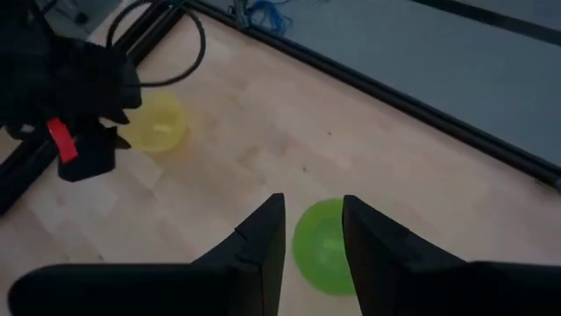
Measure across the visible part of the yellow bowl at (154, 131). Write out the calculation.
Physical span ≈ 12.1 cm
Edge pixels: (133, 146), (178, 101)
Span in pixels = sqrt((178 - 133)^2 + (146 - 101)^2) = 64 px
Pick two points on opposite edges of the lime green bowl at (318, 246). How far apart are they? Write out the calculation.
Physical span ≈ 11.8 cm
Edge pixels: (314, 204), (326, 292)
Span in pixels = sqrt((326 - 314)^2 + (292 - 204)^2) = 89 px
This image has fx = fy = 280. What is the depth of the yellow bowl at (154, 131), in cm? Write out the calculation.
Depth = focal length * physical span / span in pixels = 280 * 12.1 / 64 = 52.9 cm
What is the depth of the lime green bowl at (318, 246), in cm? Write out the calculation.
Depth = focal length * physical span / span in pixels = 280 * 11.8 / 89 = 37.1 cm
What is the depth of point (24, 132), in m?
0.294
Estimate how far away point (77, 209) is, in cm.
52.1
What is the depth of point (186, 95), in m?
0.553
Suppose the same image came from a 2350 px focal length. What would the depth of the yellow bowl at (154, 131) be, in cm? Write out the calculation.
Depth = focal length * physical span / span in pixels = 2350 * 12.1 / 64 = 444.3 cm
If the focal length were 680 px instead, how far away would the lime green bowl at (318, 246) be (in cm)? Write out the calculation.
Depth = focal length * physical span / span in pixels = 680 * 11.8 / 89 = 90.2 cm
